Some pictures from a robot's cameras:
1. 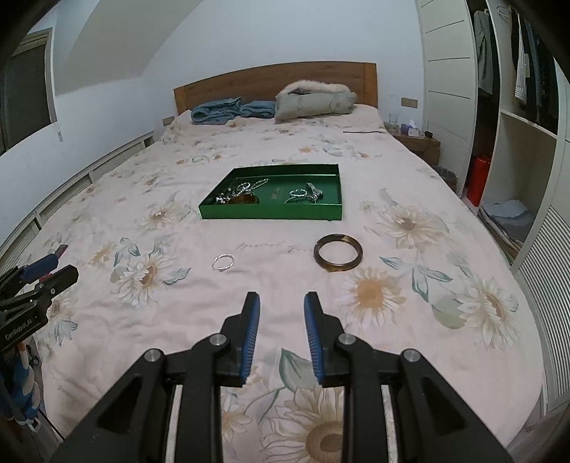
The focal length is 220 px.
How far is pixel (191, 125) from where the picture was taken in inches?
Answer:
57.4in
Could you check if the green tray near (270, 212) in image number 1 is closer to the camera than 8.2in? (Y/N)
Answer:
N
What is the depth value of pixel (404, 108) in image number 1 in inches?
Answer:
56.7in
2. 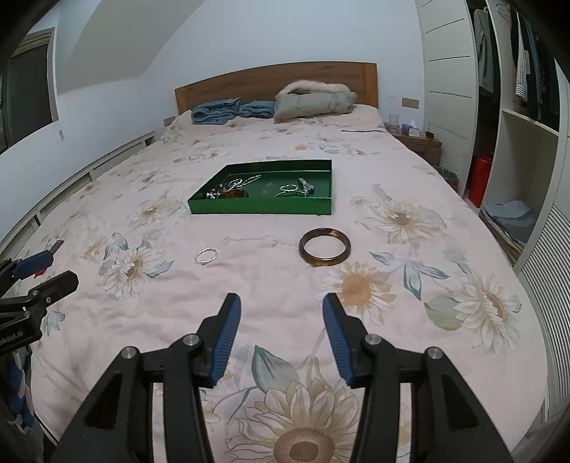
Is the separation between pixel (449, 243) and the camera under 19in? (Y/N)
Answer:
Y
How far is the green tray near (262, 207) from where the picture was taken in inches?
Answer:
15.9in
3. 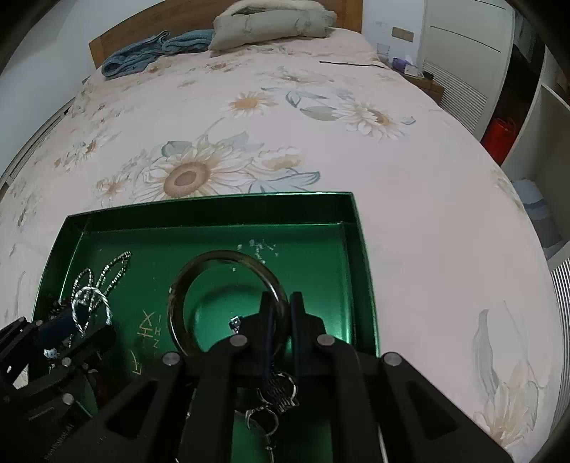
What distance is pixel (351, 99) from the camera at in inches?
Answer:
12.3in
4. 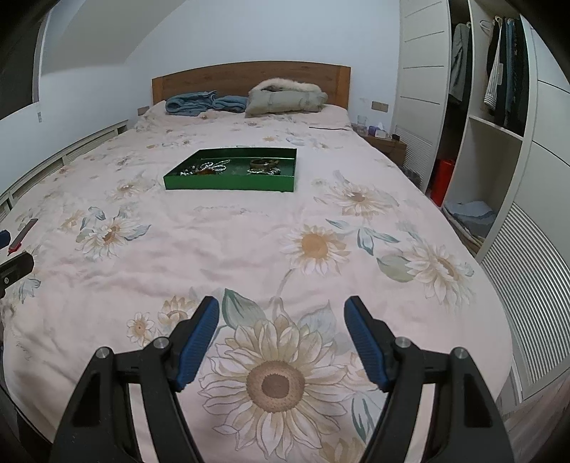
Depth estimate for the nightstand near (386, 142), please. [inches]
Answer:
57.0in
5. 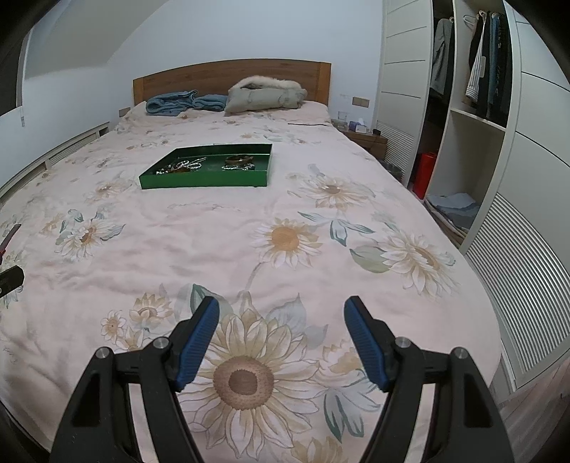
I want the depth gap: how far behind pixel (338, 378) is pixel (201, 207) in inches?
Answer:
7.9in
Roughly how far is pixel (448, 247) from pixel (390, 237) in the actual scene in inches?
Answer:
5.0in
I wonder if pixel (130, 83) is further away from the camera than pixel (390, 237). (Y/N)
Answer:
Y
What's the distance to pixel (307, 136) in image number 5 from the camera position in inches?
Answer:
33.0in
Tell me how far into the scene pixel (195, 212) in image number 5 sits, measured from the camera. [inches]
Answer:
13.6in
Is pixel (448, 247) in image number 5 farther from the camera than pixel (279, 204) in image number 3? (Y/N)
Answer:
Y
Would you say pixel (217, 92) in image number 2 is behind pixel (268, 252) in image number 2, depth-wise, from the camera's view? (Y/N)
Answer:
Y
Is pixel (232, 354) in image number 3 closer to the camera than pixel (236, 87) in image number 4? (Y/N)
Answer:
Y
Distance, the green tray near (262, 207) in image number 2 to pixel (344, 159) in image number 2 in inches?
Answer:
14.6in
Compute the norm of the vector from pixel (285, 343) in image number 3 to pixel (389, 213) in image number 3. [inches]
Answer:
5.3in
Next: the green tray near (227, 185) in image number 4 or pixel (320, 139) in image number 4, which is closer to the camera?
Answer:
The green tray near (227, 185) in image number 4
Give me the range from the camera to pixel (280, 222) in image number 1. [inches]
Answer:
16.3in
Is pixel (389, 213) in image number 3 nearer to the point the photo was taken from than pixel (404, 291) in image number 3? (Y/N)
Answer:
N
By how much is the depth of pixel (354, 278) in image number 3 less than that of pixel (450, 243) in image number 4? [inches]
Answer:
7.1in
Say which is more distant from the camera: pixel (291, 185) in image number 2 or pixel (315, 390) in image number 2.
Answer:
Pixel (291, 185) in image number 2
